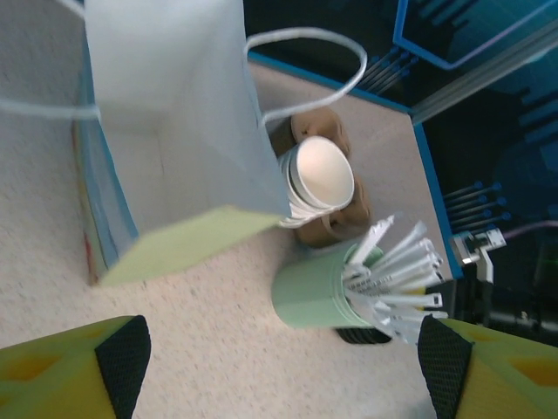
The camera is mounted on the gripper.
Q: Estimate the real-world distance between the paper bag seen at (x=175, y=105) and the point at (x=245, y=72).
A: 18.4 centimeters
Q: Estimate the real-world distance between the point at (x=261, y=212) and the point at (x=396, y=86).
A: 77.6 centimeters
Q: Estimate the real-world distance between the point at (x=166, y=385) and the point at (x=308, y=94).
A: 58.9 centimeters
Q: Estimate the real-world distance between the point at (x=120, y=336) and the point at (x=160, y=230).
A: 12.3 centimeters
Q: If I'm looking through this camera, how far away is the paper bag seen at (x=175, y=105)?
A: 42.7 centimeters
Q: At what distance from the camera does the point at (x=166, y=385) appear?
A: 40.9 centimeters
